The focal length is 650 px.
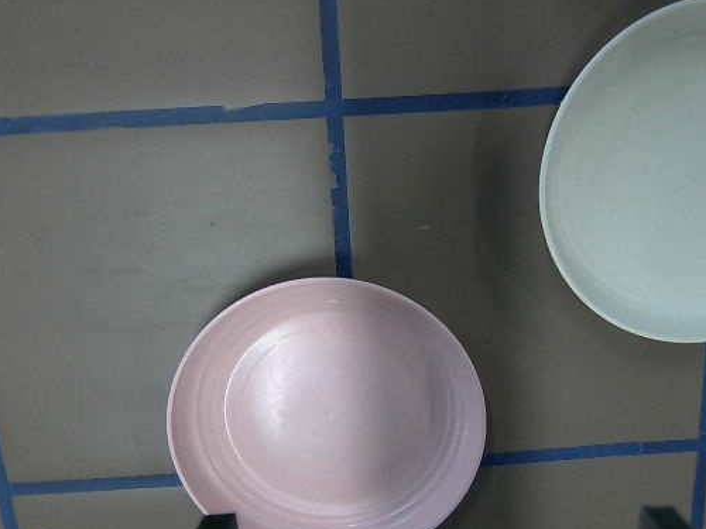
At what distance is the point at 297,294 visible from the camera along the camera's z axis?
414 millimetres

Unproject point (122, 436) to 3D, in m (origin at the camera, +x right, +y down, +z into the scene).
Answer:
(-0.157, 0.118, 0.450)

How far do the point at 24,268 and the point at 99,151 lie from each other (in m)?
0.091

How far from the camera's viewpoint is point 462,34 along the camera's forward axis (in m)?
0.382

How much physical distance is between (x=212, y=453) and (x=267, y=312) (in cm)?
10.7

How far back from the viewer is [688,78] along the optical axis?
0.374 meters

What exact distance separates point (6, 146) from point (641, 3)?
383 millimetres

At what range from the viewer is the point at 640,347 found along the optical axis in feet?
1.402

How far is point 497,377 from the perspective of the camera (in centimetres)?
43.5

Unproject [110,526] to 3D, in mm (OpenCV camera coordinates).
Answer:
(-172, 187, 467)

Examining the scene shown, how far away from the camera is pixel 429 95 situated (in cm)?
39.0

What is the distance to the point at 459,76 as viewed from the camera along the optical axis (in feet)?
1.270

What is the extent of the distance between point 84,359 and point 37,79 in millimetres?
175

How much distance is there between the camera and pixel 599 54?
357 millimetres

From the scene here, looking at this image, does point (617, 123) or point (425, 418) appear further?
point (425, 418)

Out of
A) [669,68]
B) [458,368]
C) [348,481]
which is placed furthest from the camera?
[348,481]

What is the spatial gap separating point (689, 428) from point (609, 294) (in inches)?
5.01

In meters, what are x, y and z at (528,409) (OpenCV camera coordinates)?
(0.121, 0.100, 0.441)

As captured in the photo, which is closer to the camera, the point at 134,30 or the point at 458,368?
the point at 134,30

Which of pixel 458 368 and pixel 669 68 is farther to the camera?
pixel 458 368

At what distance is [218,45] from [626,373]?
333 mm

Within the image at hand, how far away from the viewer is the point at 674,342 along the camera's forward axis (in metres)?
0.395

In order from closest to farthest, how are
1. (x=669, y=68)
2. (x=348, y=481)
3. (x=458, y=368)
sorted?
(x=669, y=68) < (x=458, y=368) < (x=348, y=481)
